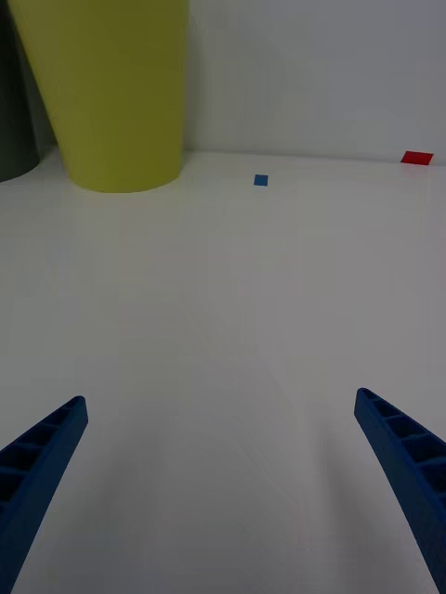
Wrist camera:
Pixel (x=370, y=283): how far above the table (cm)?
0.0 centimeters.
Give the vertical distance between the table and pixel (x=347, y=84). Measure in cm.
10.7 centimeters.
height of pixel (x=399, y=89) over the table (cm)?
10.4 centimeters.
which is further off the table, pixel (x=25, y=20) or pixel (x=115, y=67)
Pixel (x=25, y=20).
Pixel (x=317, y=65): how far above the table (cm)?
12.8 centimeters.
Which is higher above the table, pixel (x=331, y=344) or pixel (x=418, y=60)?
Pixel (x=418, y=60).
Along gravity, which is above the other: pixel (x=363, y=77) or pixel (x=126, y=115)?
Pixel (x=363, y=77).
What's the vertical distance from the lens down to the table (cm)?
20.2 centimeters.
